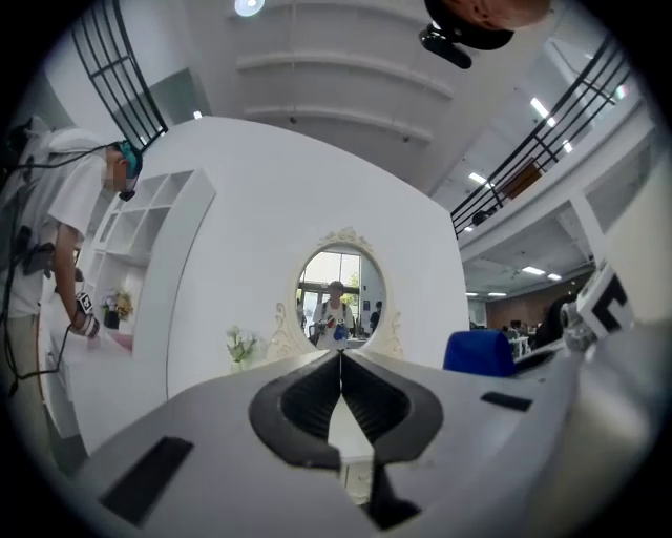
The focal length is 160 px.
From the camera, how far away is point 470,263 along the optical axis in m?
2.787

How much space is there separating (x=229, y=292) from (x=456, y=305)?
134.6 centimetres

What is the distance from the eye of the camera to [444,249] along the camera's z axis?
3.221 feet

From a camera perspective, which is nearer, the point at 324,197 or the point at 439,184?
the point at 324,197

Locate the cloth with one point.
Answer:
(481, 352)

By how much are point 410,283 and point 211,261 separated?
3.812ft

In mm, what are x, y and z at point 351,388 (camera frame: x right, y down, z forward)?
(10, 80, 92)

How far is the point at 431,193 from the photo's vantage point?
3.998 meters

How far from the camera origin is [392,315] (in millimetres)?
768

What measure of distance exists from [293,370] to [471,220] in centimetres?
405.4

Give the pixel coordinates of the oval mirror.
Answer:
(340, 301)

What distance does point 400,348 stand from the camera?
0.720 m

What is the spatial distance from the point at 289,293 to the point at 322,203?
595 millimetres

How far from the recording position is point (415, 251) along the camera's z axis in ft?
3.029

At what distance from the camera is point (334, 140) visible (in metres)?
3.509

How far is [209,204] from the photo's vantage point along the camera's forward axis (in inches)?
36.13

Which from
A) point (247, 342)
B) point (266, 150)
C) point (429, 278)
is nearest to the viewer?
point (247, 342)

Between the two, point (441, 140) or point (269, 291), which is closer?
point (269, 291)

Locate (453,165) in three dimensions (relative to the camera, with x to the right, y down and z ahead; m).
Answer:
(3.018, -2.713, 3.108)
